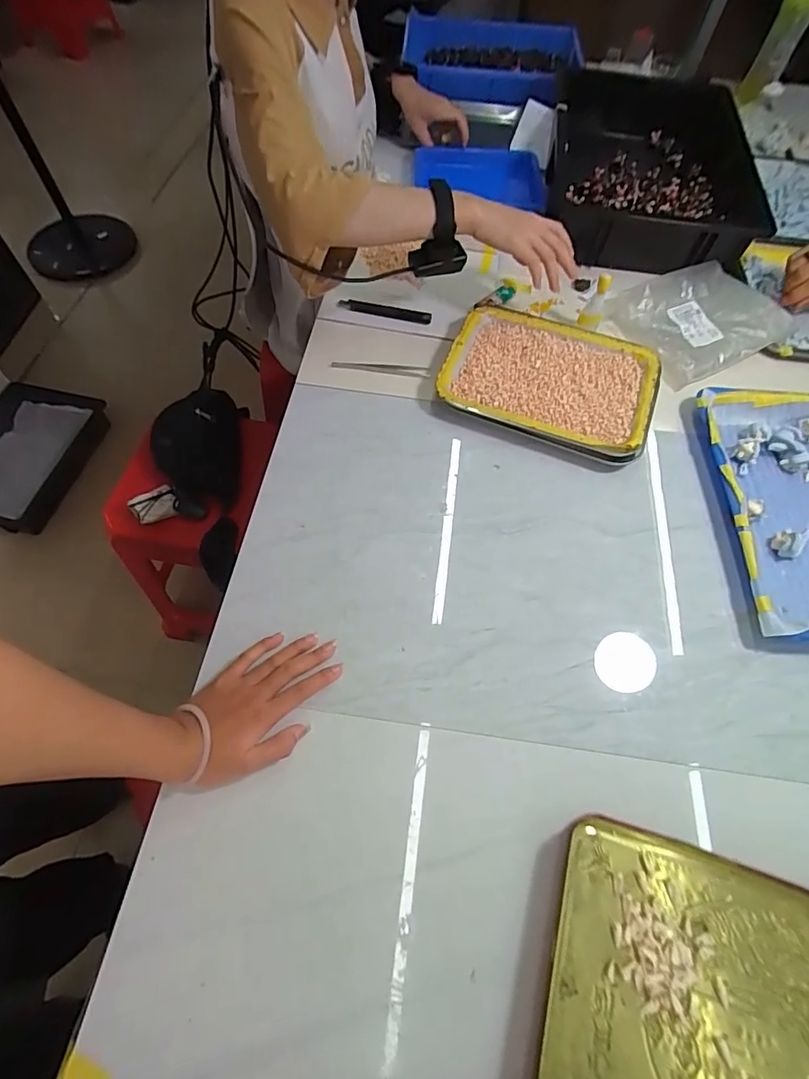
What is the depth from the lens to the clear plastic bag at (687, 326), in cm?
67.9
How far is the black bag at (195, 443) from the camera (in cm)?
86.5
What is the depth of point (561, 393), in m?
0.613
